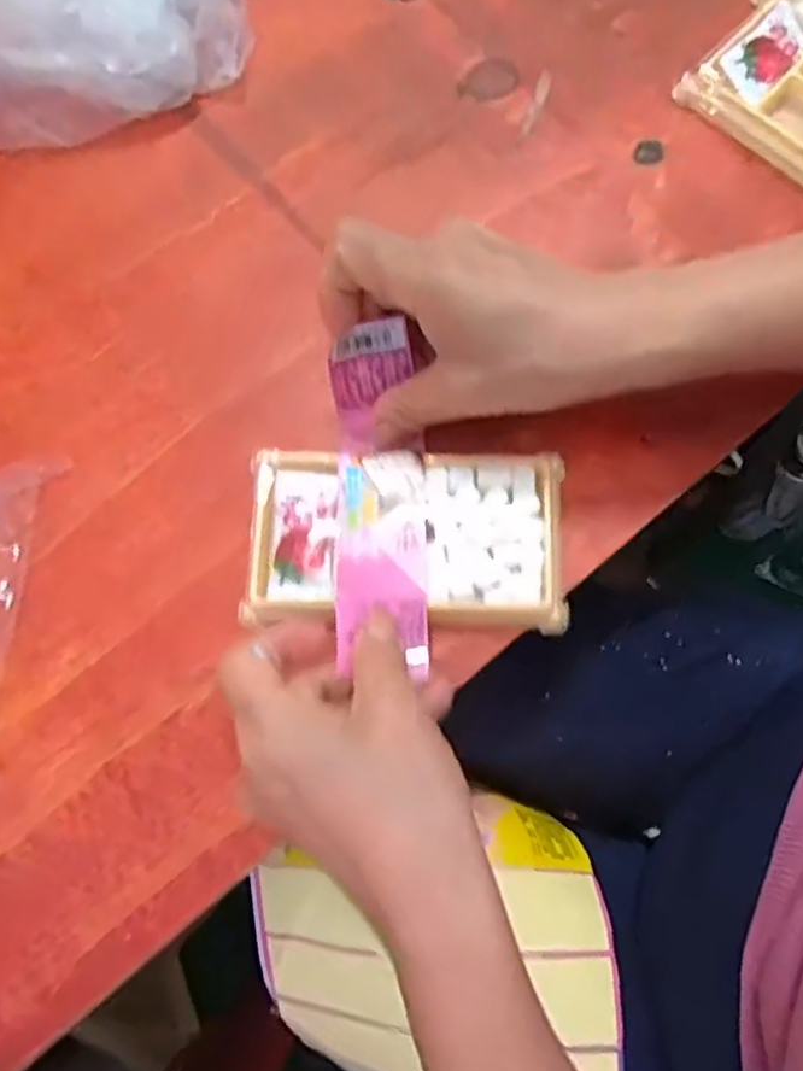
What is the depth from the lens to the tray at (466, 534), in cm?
31.0
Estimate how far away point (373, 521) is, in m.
0.29
